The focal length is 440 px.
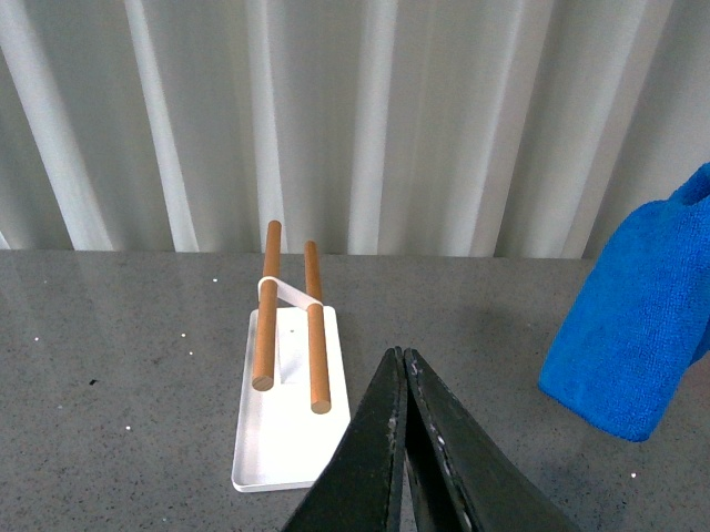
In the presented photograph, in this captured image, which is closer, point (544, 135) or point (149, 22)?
point (149, 22)

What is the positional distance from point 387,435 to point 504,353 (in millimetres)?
506

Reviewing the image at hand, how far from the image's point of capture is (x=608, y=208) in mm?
738

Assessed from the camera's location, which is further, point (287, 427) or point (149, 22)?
point (149, 22)

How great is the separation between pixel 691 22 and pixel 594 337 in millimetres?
530

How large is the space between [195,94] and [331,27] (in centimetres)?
19.9

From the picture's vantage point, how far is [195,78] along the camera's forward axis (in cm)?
57.7

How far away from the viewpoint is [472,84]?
0.61 metres

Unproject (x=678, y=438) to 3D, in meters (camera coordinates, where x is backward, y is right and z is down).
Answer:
(-0.439, 0.323, 0.165)

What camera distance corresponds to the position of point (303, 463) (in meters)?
0.39

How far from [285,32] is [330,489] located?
1.895ft

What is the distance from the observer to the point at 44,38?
1.758 ft

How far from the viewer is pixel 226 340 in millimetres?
536

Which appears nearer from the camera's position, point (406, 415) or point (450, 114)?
point (406, 415)

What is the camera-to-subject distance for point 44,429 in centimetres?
41.5

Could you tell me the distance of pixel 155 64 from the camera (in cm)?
53.5

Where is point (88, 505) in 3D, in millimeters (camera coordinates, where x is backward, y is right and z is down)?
(-355, -216, 188)

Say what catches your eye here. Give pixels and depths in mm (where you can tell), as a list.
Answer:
- flat white tray (283, 449): 406 mm
- white band (286, 290)
- ribbed white wall (444, 123): 650 mm
- speckled grey desktop (123, 421): 426 mm
- blue towel (638, 321): 284 mm
